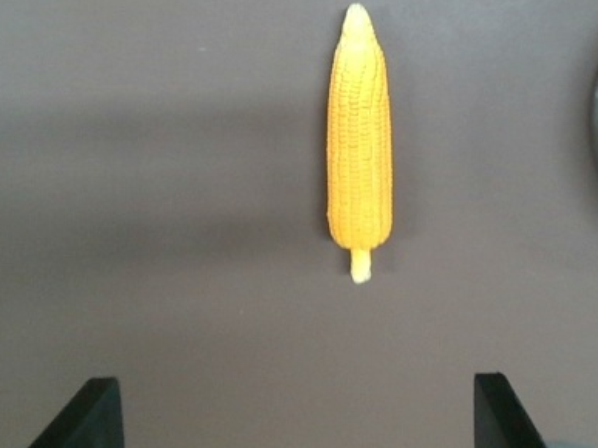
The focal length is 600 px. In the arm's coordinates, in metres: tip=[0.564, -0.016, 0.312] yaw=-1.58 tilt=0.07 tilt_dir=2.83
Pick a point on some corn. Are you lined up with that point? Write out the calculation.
Corn: pixel (360, 167)
Spot straight below the gripper: (328, 182)
Offset right in the image ≈ 0.023 m
Offset up in the image ≈ 0.011 m
Image right, in the arm's axes = (cos(yaw), sin(yaw)) = (cos(-1.58), sin(-1.58)) = (-0.009, -1.000)
Image up, in the arm's axes = (-sin(yaw), cos(yaw)) = (1.000, -0.009)
Move = offset right × image right + offset up × image up = 0.023 × (-0.009, -1.000) + 0.011 × (1.000, -0.009) = (0.011, -0.023) m
New position = tip + move = (0.564, -0.016) + (0.011, -0.023) = (0.575, -0.039) m
Distance to move = √(0.011² + (-0.023)²) = 0.025 m
Lined up (within 0.02 m)? 0.025 ≥ 0.02, so no
